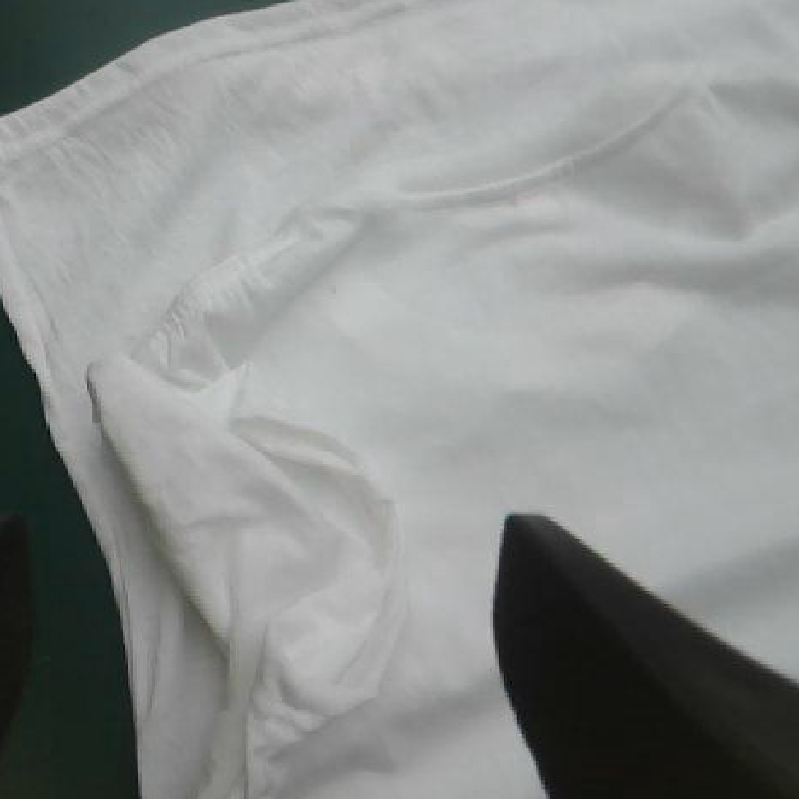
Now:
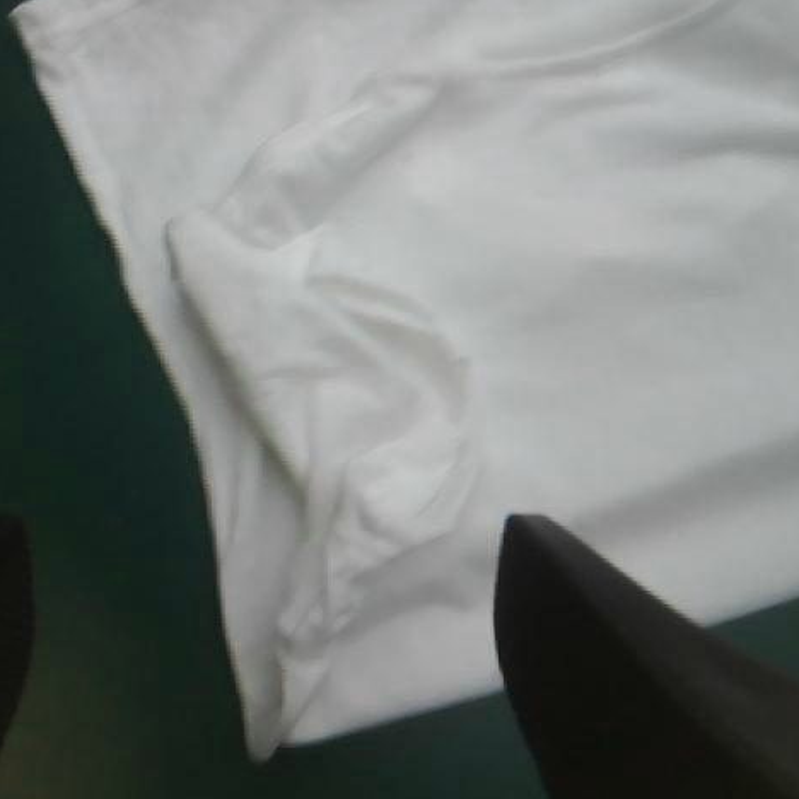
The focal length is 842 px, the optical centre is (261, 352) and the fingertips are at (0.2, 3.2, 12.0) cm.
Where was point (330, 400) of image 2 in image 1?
[253, 550]
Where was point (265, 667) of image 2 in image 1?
out of view
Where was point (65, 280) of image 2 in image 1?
out of view
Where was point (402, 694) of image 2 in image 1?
out of view
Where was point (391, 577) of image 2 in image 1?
[314, 749]
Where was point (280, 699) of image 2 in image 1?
out of view
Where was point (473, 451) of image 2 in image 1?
[398, 601]
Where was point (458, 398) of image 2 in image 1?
[382, 543]
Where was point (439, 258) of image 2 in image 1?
[363, 393]
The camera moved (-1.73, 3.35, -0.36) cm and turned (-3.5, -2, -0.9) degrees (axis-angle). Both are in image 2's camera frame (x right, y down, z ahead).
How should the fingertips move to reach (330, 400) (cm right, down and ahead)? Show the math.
Match in image 1: (253, 550)
Lens distortion: small
Without the rotation = (253, 550) rotated by (3.5, 2, 0.9) degrees = (280, 497)
Parallax in y = 497 - 400 = 97 px
Pixels from centre = 497 - 352 = 145 px
Depth = (focal length * move down - pixels from centre * move ahead) / parallax = (842 * 3.35 - 145 * (-0.36)) / 97 = (2820.7 - (-52.2)) / 97 = 2872.9 / 97 = 29.6 cm
Right of the camera = (x - centre x) * depth / focal length = (330 - 261) * 29.6 / 842 = 2.4 cm
Down from the camera = (y - centre y) * depth / focal length = (400 - 352) * 29.6 / 842 = 1.7 cm
Offset = (right, down, depth) - fingertips = (2.4, 1.7, 29.6) - (0.2, 3.2, 12.0) = (2.2, -1.5, 17.6) cm
If I closed now, would that point be between the fingertips? no
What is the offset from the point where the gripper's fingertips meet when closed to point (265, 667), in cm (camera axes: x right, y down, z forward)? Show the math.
Match in image 1: out of view, so can't triangulate
Depth ~ 29.9 cm
Right of the camera = (x - centre x) * depth / focal length = (265 - 261) * 29.9 / 842 = 0.1 cm
Down from the camera = (y - centre y) * depth / focal length = (667 - 352) * 29.9 / 842 = 11.2 cm
Offset = (right, down, depth) - fingertips = (0.1, 11.2, 29.9) - (0.2, 3.2, 12.0) = (-0.1, 8.0, 17.9) cm
If I closed now, would that point be between the fingertips? no
